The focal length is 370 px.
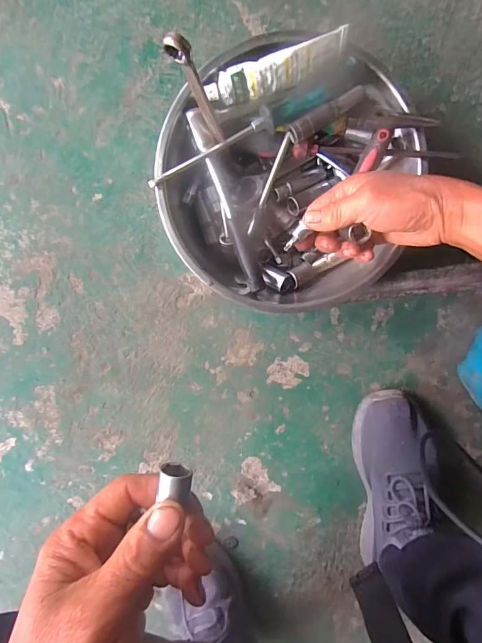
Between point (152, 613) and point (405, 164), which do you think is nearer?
point (405, 164)

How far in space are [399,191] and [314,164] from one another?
164 mm

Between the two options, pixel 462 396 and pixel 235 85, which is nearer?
pixel 235 85

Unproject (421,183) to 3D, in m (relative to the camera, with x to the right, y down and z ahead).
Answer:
(0.136, -0.105, 0.286)

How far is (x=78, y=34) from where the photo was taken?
1.314 ft

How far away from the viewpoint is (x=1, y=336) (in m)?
0.45

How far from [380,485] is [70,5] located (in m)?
0.67

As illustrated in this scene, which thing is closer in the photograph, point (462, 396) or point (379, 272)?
point (379, 272)

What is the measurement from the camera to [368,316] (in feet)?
1.59

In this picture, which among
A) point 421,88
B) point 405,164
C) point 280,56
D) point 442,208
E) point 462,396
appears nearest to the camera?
point 442,208

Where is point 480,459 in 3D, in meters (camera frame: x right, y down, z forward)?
(0.328, 0.189, 0.538)

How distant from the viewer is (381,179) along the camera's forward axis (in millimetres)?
297

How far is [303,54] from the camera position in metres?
0.34

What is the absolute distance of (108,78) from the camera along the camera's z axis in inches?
16.11

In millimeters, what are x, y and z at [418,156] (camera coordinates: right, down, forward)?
(181, -169, 384)

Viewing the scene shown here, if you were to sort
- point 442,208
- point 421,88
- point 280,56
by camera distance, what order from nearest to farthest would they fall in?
point 442,208 → point 280,56 → point 421,88

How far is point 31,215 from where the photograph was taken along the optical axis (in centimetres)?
42.4

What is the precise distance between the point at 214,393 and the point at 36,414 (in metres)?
0.24

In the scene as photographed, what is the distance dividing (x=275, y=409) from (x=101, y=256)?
29.8cm

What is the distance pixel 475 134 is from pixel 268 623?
704 millimetres

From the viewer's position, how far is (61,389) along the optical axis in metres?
0.47

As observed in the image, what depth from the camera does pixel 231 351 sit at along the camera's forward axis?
18.74 inches

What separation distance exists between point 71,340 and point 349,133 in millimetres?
407
